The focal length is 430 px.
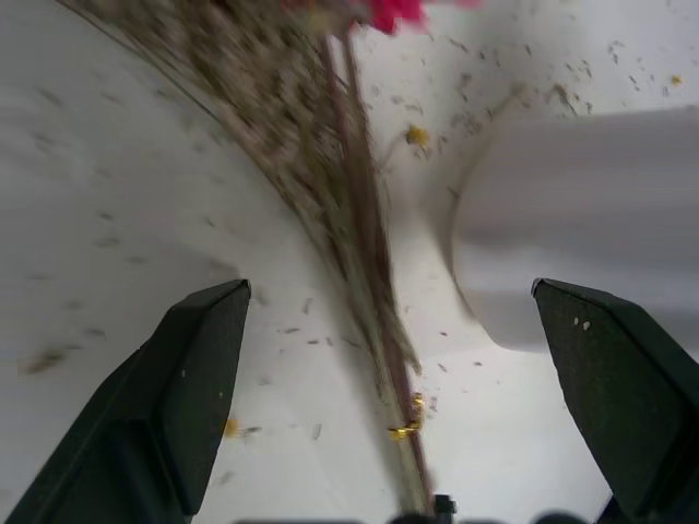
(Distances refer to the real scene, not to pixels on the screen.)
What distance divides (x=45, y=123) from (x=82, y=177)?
13mm

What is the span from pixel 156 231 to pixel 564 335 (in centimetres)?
9.6

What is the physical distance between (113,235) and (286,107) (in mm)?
51

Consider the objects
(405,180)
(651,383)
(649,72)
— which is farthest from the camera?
(649,72)

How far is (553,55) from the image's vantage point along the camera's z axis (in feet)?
0.561

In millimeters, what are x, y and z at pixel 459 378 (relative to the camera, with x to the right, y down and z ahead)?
(39, 40, 152)

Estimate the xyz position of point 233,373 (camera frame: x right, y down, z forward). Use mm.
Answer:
(-25, 24, 93)

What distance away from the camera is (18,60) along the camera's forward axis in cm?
8.7

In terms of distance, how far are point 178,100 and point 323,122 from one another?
36 mm

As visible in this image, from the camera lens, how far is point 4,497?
91 mm

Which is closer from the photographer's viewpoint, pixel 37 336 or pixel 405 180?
pixel 37 336

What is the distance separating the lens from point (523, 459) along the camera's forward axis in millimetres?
171

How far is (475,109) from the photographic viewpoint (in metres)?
0.152

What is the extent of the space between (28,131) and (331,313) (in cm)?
8.4

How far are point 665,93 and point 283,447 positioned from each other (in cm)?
24.6

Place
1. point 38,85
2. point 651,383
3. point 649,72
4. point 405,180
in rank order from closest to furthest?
1. point 651,383
2. point 38,85
3. point 405,180
4. point 649,72

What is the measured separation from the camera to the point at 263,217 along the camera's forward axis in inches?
4.47

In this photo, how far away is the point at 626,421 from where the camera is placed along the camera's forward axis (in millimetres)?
71

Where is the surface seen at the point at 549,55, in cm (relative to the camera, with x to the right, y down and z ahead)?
(8.2, -8.5, 17.0)

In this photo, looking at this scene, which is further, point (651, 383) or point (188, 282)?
point (188, 282)

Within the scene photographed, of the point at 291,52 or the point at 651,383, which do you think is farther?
the point at 291,52

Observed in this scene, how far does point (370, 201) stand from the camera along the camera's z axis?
0.120 metres

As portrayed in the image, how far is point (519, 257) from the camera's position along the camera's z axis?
116 mm
